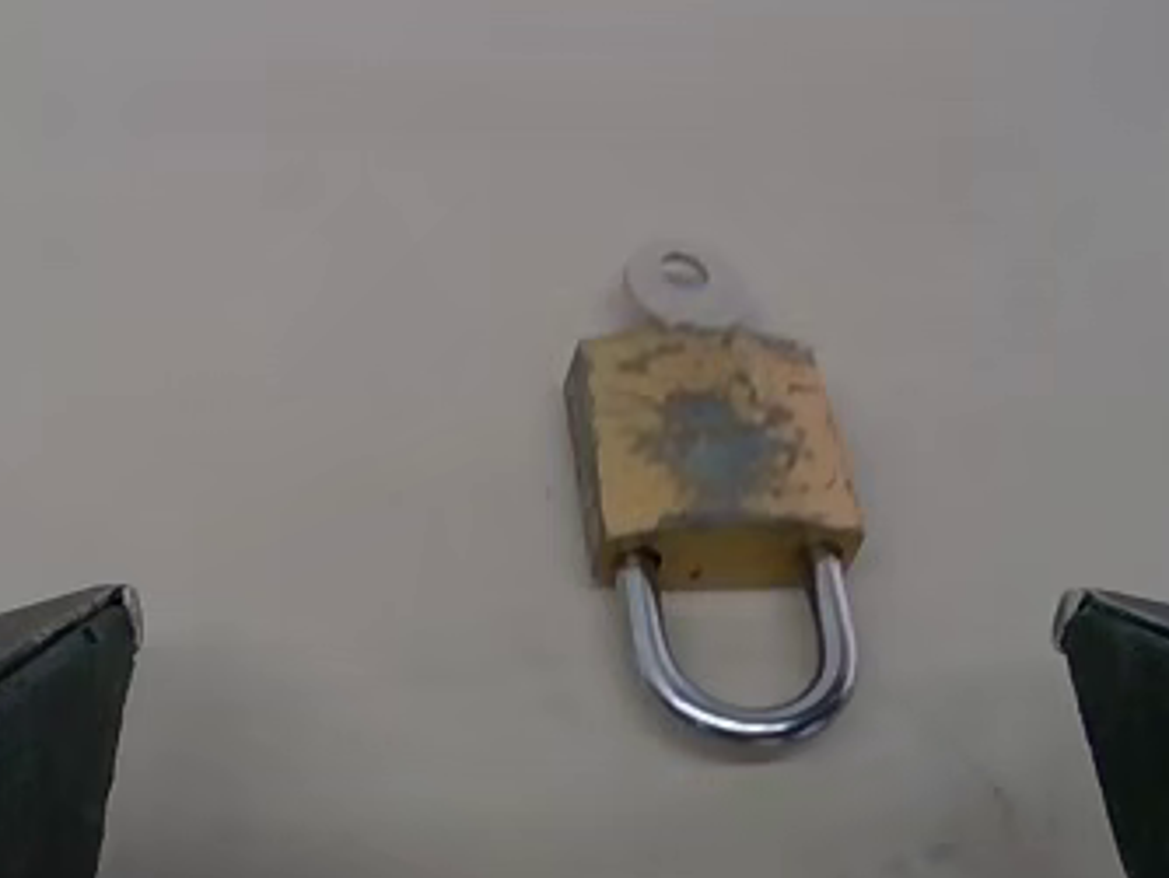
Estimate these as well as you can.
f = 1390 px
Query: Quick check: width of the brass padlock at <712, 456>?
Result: 2.4 cm
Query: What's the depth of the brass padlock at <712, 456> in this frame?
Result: 12.4 cm
